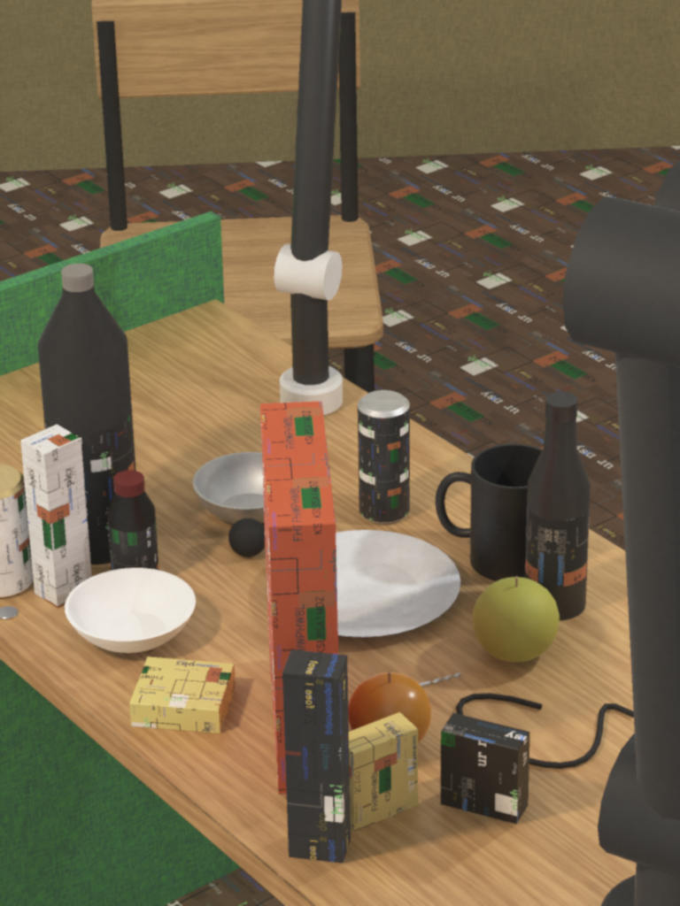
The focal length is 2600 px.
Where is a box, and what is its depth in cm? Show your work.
Pixel: (317, 755)
Endpoints: (285, 757), (348, 755)
Span in pixels = √((348 − 285)² + (757 − 755)²) = 63 px
True span ≈ 5.3 cm
Depth = focal length × true span ÷ span in pixels = 2600 × 5.3 ÷ 63 = 218.7 cm
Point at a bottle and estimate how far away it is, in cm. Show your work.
Pixel: (132, 524)
Endpoints: (128, 470), (134, 567)
Span in pixels = √((134 − 128)² + (567 − 470)²) = 97 px
True span ≈ 9.8 cm
Depth = focal length × true span ÷ span in pixels = 2600 × 9.8 ÷ 97 = 262.7 cm
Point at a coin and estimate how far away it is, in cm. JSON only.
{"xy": [8, 612], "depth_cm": 255.5}
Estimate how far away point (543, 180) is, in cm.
549.6
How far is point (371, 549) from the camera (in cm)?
262.9
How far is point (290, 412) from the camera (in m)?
2.324
